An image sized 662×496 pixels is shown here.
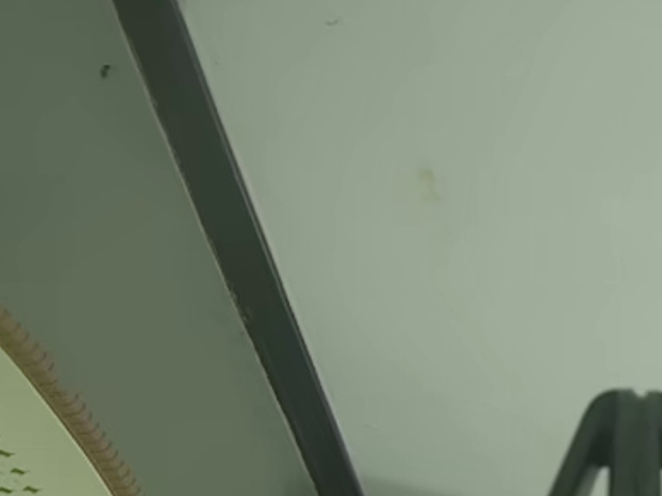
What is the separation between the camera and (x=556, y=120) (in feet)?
2.00

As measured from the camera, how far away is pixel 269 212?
0.73m

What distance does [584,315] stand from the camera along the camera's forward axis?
656mm

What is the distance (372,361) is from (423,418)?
69mm

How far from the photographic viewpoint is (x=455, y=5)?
0.61 m

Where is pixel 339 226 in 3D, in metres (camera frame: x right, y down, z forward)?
(0.009, -0.017, 0.710)

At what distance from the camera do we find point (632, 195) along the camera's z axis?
0.60 meters

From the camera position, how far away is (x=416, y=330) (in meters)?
0.72

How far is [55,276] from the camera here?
24.14 inches

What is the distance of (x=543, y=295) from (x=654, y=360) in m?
0.11

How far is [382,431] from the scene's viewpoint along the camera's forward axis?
78.0 centimetres

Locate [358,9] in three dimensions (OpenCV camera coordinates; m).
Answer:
(0.023, -0.165, 0.637)

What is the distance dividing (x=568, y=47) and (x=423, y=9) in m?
0.10

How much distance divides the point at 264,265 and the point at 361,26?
0.699 ft

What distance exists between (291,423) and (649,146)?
397mm

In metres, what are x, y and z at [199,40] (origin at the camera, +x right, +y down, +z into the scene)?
(-0.086, -0.147, 0.693)

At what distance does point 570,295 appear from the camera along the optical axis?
65.3 centimetres
